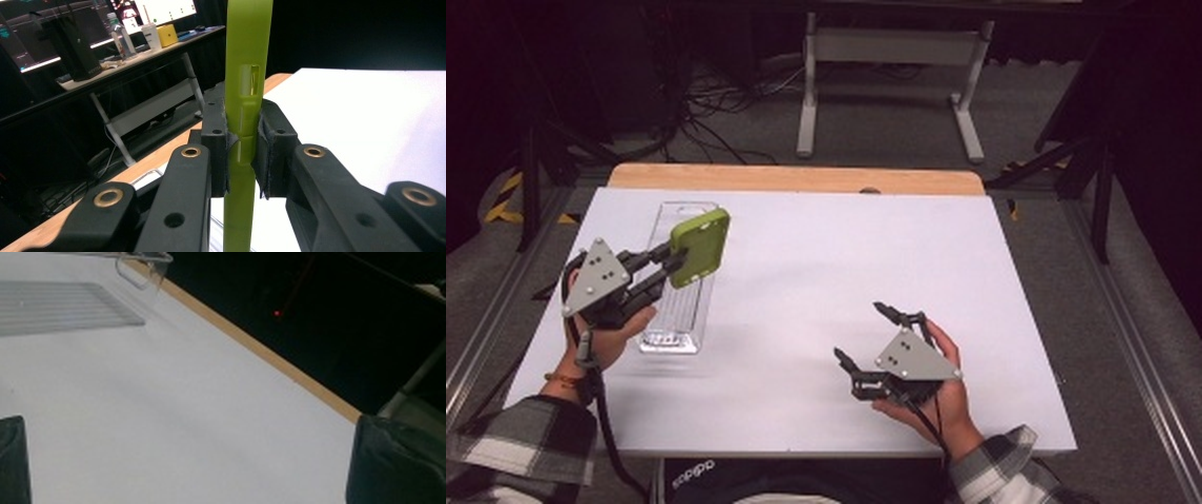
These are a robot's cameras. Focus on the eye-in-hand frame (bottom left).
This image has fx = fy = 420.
(1) Please determine how far apart the spot at [321, 451] and the spot at [374, 482] are. (in mm) No need to be exact. Leave out the unit.
Solution: 295
(2) Need to know how much deeper the spot at [367, 273] is than the spot at [35, 356]. (in mm) No need to be exact. Leave out the unit.
Solution: 819
(3) How far does the spot at [374, 482] lie from the point of view of this shot (mm)? No need to be exact. Leave out the unit.
Solution: 91
(4) What is the depth value of the spot at [102, 458] (mm)? No need to be exact. Leave out the unit.
Solution: 247
